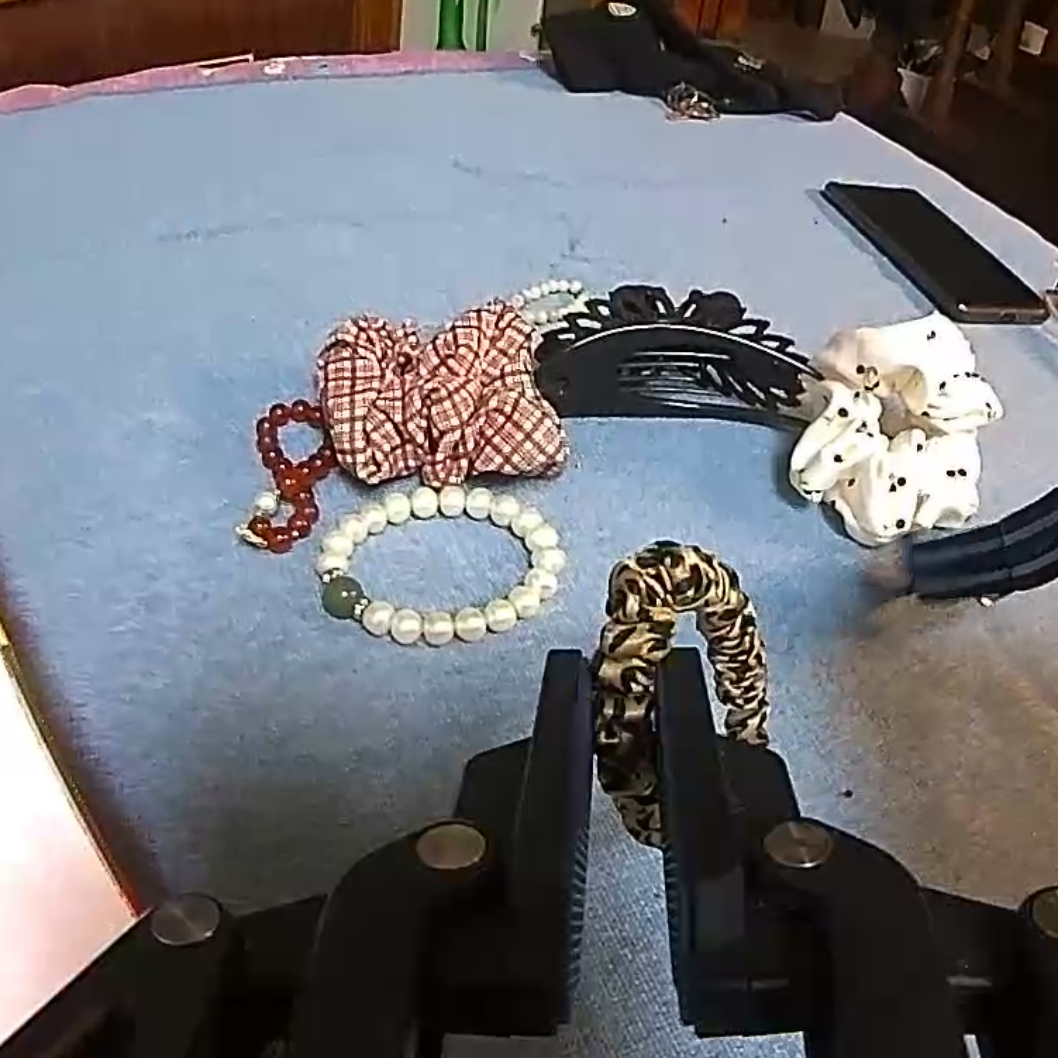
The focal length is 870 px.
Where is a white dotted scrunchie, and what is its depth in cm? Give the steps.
Position in the image: (898, 426)
Endpoints: (871, 546), (923, 317)
Size in pixels = √((923 - 871)² + (546 - 317)²) = 235 px
True size ≈ 8.2 cm
Distance = focal length · true size / size in pixels = 870 · 8.2 / 235 = 30.4 cm
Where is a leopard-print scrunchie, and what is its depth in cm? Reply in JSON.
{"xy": [703, 609], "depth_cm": 12.7}
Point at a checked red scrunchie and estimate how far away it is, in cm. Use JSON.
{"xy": [440, 395], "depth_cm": 27.6}
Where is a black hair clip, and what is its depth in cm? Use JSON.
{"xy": [672, 368], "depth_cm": 32.6}
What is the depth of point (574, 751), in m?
0.10
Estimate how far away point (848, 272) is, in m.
0.46
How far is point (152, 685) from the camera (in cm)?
20.7
